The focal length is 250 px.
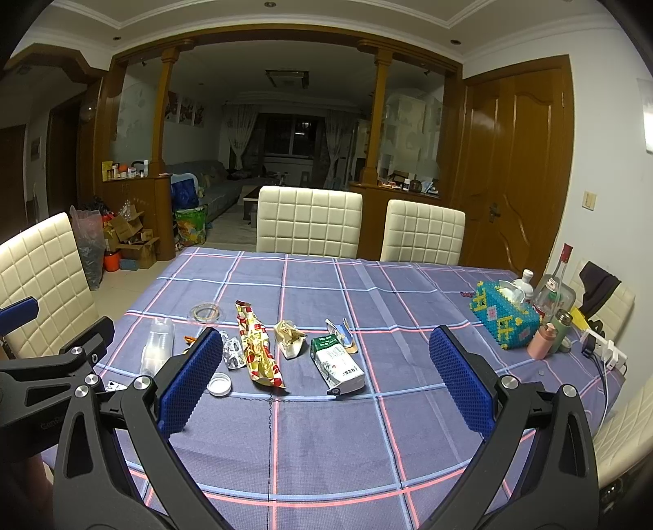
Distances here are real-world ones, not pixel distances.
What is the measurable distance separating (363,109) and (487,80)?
13.323 ft

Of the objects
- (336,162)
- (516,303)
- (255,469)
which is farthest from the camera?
(336,162)

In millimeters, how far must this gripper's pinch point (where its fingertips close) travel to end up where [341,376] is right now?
250

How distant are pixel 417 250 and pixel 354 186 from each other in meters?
1.28

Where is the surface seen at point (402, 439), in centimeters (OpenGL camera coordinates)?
(10.8, -25.0, -27.6)

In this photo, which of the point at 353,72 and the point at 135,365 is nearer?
the point at 135,365

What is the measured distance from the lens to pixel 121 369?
0.958ft

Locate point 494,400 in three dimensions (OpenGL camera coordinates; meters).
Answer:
(0.059, -0.049, -0.063)

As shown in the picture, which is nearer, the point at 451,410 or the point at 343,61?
the point at 451,410

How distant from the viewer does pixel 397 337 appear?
493mm

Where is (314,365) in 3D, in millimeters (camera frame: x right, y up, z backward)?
(-20, -178, -406)

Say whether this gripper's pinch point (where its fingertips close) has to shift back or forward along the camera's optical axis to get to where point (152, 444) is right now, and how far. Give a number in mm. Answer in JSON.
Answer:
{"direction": "back", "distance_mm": 87}

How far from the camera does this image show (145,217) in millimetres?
2010

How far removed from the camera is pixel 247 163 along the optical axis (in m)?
5.43

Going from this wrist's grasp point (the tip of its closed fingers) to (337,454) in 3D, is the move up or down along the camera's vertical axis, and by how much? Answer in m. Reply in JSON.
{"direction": "down", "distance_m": 0.213}

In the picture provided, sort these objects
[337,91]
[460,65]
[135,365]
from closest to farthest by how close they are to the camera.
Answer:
[135,365]
[460,65]
[337,91]

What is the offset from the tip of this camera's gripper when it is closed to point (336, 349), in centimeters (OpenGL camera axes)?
(1.6, -10.6, -26.2)

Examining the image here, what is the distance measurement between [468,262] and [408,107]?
1757 mm

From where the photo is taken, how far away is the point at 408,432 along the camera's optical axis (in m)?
0.29

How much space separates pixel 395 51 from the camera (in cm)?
163.2

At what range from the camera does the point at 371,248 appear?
2.29 meters

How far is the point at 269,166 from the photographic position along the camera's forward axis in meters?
5.38

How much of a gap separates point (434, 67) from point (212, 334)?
2.81 metres

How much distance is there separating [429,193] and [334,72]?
250.8cm

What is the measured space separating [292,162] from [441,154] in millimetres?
3883

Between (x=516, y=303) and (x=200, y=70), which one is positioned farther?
(x=200, y=70)

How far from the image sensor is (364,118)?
16.250 ft
